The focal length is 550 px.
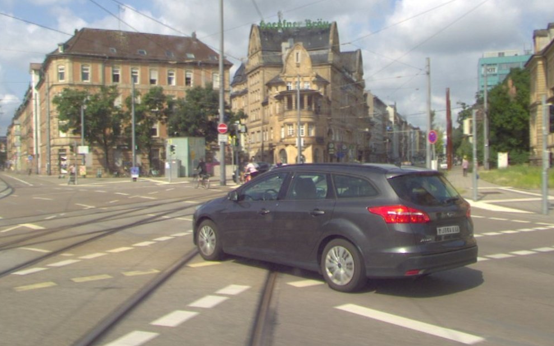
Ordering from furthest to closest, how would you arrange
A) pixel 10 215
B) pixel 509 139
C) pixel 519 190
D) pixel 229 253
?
pixel 509 139 > pixel 519 190 > pixel 10 215 > pixel 229 253

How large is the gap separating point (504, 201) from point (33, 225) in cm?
1652

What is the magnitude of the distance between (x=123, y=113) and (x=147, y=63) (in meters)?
13.3

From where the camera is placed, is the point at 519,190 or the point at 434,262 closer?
the point at 434,262

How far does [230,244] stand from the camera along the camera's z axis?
308 inches

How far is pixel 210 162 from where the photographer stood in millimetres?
75973

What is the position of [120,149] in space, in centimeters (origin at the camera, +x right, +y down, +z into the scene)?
(-2162, -309, 7469)

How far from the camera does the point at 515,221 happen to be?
15.0 m

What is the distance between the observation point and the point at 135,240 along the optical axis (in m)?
10.5

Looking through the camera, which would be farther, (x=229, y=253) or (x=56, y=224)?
(x=56, y=224)

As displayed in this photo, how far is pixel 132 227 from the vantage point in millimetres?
12594

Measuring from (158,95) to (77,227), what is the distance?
57401 mm

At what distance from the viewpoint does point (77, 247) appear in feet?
32.1

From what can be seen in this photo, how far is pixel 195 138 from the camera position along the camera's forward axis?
2360 inches

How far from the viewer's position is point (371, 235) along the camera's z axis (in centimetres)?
601

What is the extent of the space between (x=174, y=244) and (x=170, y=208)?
8.39 metres

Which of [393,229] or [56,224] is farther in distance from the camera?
[56,224]

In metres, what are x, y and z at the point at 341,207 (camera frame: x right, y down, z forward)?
(0.73, 0.38, 6.32)

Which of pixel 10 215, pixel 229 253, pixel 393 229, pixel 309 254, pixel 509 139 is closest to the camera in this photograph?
pixel 393 229

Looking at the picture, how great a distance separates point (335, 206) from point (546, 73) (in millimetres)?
52947

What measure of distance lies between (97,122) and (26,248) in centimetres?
5638

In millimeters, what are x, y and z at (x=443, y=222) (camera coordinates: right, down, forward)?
(1927, 557, 6510)

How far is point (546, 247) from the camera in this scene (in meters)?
10.5
